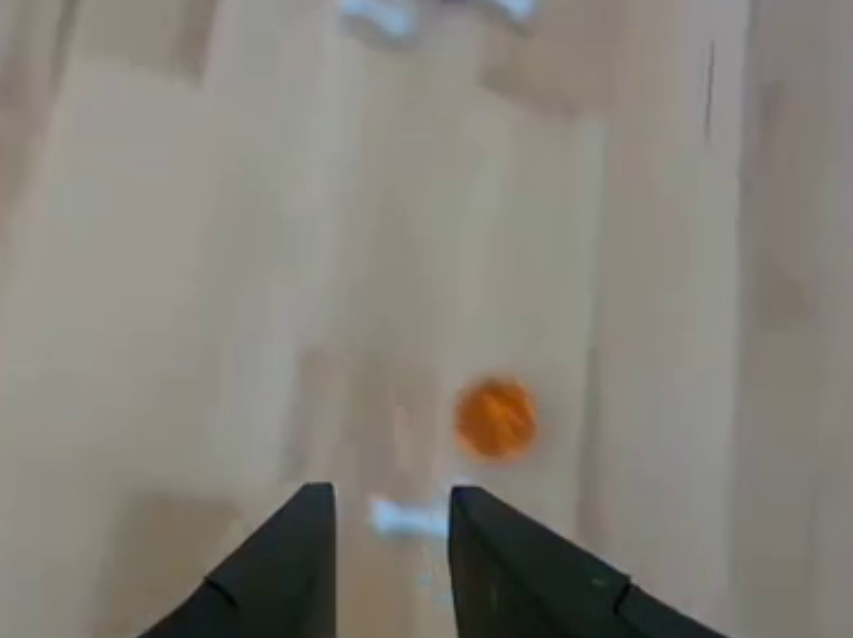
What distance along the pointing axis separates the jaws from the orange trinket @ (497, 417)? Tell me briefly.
I'd say 0.108 meters.
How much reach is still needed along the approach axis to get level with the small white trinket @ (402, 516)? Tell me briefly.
Something like 0.097 meters.
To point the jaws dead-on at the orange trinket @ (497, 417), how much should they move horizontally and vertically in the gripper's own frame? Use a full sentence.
The gripper should go 0.039 meters to the right and 0.029 meters down.
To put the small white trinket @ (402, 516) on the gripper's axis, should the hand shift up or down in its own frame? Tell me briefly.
The gripper should go down.
